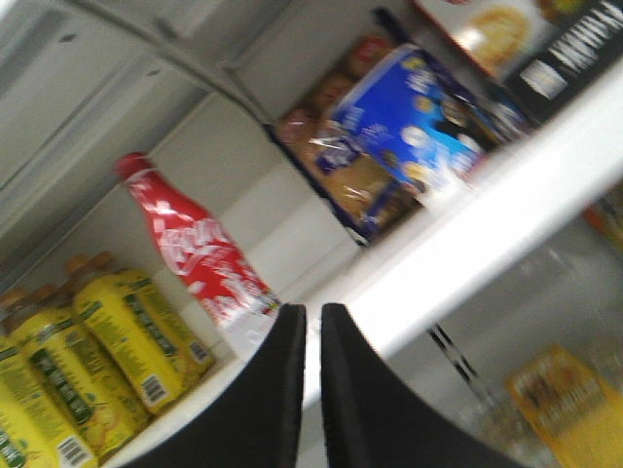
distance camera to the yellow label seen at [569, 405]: 41.8 centimetres
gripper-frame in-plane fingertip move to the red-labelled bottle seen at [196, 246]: left: 8.5 centimetres, then down: 7.8 centimetres
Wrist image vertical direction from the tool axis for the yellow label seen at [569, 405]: down
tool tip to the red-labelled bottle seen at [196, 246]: 25.9 centimetres
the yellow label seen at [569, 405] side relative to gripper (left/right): right
